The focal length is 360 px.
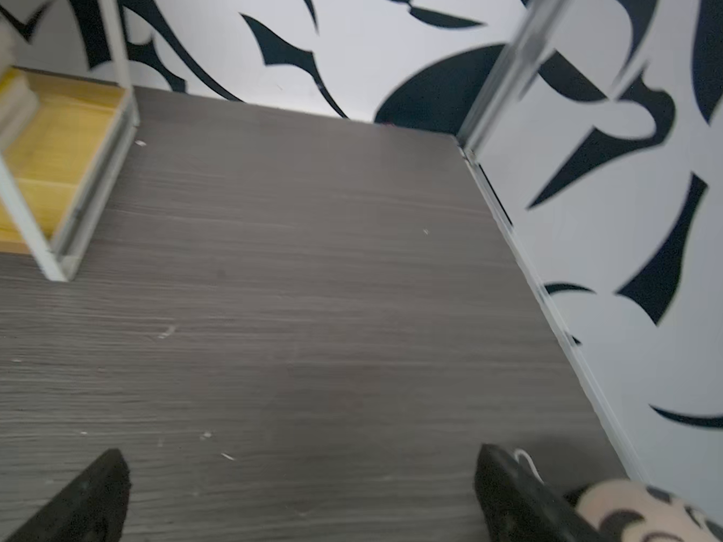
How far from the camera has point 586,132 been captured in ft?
1.430

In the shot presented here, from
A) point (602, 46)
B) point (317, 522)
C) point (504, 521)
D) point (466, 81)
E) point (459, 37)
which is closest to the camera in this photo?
point (504, 521)

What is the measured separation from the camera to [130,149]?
1.111ft

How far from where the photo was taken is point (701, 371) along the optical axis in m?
0.341

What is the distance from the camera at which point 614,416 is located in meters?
0.345

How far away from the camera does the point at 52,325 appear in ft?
0.715

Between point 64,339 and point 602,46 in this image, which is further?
point 602,46

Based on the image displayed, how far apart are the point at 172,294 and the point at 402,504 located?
8.01 inches

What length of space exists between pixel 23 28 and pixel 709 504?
0.784 meters

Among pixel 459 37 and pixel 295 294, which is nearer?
pixel 295 294

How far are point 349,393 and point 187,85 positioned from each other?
43.7 centimetres

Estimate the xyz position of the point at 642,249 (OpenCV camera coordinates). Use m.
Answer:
(0.257, -0.020, 0.381)

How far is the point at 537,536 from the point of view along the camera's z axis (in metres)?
0.078

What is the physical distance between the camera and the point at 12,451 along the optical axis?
17.6cm

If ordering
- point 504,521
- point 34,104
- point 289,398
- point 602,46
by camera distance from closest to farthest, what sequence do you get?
point 504,521 < point 289,398 < point 34,104 < point 602,46

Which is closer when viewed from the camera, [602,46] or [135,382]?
[135,382]

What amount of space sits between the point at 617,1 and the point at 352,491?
19.85 inches

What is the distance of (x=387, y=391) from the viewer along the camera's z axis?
0.269m

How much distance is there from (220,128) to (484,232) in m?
0.325

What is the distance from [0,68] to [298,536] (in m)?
0.369

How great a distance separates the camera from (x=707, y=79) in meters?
0.339

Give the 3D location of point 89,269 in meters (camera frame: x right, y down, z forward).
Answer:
(-0.208, -0.001, 0.248)

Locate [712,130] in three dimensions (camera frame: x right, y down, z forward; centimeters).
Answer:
(28.2, -10.8, 33.8)
